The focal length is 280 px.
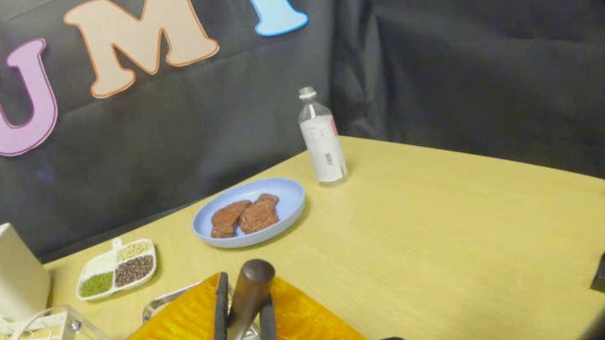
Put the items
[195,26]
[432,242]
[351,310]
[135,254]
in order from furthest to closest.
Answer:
[195,26]
[135,254]
[432,242]
[351,310]

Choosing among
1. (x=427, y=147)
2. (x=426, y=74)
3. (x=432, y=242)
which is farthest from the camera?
(x=427, y=147)

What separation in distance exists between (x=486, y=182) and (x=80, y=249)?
0.987 metres

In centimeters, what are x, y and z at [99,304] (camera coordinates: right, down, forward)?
(-29.5, 24.2, 30.1)

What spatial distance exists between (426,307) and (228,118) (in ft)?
2.340

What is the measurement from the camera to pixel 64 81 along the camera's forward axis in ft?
1.635

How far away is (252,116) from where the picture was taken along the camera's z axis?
0.792 meters

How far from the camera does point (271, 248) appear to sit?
39.5 cm

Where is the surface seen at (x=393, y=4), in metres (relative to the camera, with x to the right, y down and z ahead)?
(0.371, -0.679, 0.828)

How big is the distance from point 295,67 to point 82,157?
2.214ft

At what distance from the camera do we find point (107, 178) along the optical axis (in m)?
0.620

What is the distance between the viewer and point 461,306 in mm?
204

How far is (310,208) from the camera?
1.613 ft

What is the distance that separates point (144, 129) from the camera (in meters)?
0.653

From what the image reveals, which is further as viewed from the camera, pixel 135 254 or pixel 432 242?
pixel 135 254

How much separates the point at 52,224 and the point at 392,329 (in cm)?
84.4

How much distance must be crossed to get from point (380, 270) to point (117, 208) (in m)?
0.691

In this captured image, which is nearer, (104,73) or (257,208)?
(257,208)

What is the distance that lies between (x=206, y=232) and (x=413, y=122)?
90.9cm

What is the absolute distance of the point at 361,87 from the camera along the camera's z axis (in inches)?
35.95

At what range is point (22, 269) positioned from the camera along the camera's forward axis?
26.4 cm

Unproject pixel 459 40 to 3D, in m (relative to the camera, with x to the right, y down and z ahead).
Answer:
(0.546, -0.473, 0.735)

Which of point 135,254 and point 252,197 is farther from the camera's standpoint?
point 252,197
